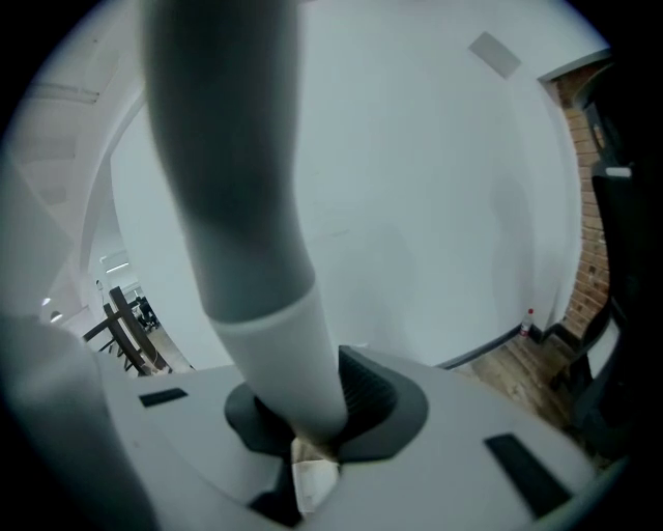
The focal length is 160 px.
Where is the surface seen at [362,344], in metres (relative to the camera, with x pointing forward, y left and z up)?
(0.618, -0.124, -0.330)

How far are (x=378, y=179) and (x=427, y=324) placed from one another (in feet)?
1.913

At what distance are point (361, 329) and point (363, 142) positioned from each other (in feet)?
2.150

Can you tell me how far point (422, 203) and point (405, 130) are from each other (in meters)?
0.244

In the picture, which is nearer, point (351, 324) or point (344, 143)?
point (344, 143)

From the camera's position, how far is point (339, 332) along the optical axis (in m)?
0.605

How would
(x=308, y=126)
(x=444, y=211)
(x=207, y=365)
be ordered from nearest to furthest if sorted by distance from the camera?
(x=308, y=126)
(x=444, y=211)
(x=207, y=365)

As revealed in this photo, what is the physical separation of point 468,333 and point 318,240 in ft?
2.696

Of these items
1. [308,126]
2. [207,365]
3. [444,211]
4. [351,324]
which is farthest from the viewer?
[207,365]

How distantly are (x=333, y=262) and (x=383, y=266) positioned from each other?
17.1 cm

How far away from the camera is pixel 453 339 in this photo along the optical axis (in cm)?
59.8

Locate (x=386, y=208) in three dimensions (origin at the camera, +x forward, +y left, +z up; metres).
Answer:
(0.454, -0.168, 0.180)

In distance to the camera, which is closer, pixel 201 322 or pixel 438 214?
pixel 438 214

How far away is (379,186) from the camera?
434 millimetres

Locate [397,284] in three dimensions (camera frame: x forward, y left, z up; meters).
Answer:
(0.528, -0.228, -0.062)

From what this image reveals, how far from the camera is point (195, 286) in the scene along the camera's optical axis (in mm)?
595

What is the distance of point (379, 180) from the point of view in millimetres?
429

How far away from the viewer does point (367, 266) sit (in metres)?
0.514

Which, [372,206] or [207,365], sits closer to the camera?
[372,206]

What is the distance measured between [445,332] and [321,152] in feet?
2.816

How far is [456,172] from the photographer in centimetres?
39.5

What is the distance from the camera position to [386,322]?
57.7 cm

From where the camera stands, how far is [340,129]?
38.4 cm
